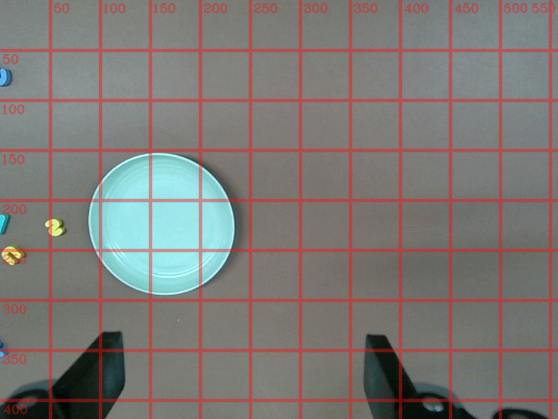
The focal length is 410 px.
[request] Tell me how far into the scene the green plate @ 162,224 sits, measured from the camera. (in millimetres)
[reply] 579 millimeters
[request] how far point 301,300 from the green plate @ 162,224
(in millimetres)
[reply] 230 millimeters
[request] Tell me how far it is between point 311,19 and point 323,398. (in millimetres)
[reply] 554 millimeters
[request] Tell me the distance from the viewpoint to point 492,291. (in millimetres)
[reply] 611 millimeters
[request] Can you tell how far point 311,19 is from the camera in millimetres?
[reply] 529 millimeters
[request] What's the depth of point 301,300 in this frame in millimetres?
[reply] 610 millimeters
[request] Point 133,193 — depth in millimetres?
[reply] 568 millimeters
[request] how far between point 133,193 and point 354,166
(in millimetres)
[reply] 310 millimeters
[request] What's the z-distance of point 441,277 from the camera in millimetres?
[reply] 605 millimeters
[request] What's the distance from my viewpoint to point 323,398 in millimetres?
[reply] 644 millimeters
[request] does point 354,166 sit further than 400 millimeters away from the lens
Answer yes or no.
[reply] yes
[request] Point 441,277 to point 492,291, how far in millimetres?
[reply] 81 millimeters
